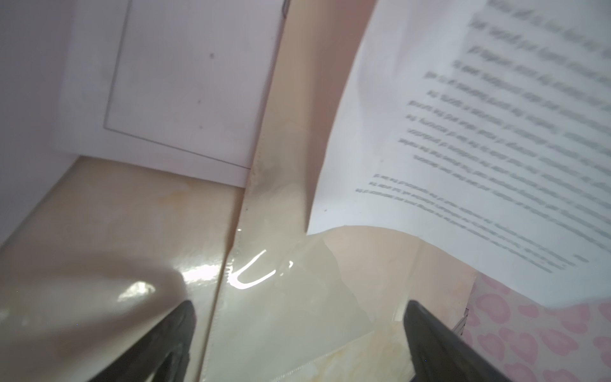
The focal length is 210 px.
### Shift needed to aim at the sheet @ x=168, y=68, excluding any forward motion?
47 mm to the left / 90 mm up.

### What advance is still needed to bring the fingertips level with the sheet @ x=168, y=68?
Around 28 mm.

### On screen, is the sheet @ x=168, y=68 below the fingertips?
No.

